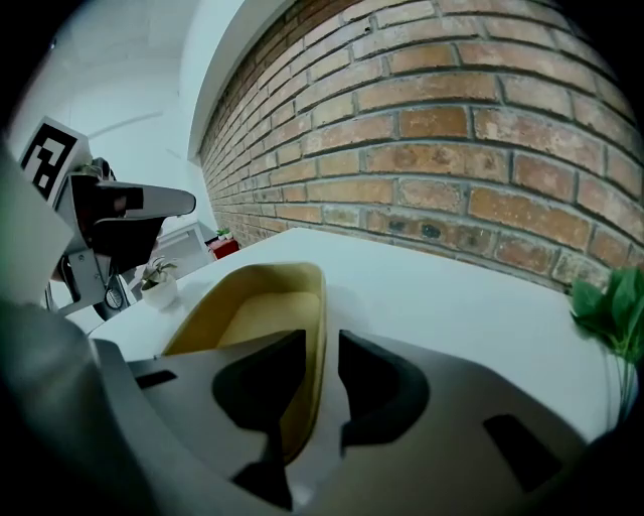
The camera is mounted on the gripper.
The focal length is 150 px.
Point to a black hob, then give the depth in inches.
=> This image doesn't seem to have a black hob in it.
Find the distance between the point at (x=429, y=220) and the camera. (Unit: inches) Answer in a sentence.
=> The camera sees the point at (x=429, y=220) at a depth of 8.7 inches.
